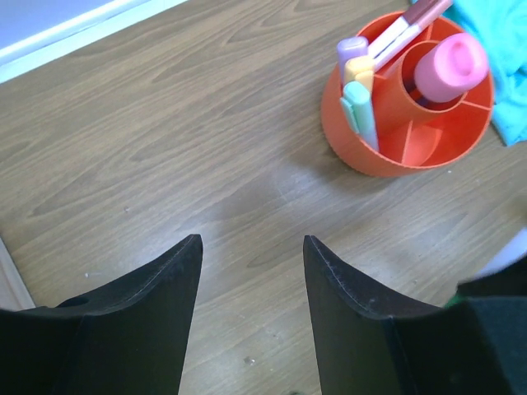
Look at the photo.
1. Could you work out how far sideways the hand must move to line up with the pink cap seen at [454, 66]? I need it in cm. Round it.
14 centimetres right, more or less.
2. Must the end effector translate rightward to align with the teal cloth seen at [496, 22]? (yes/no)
Yes.
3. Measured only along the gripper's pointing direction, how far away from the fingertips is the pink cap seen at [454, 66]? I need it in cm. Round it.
Around 14 centimetres forward.
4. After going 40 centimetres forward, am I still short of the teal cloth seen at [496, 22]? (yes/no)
No.
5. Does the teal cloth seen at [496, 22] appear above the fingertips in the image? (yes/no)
Yes.
